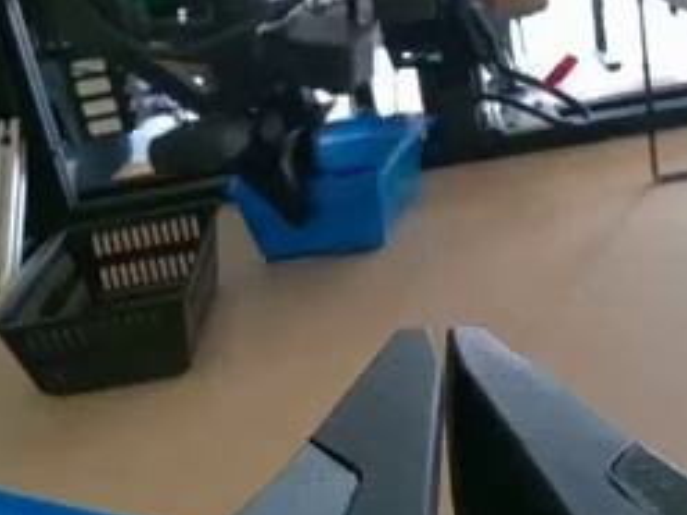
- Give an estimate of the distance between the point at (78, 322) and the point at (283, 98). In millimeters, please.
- ~182 mm
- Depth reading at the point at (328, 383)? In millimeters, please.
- It's 479 mm away.
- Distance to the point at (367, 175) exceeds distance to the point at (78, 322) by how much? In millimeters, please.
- That's about 94 mm.
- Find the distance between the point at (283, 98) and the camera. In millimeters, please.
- Somewhere near 560 mm.
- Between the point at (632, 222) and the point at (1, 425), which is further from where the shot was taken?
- Probably the point at (632, 222).
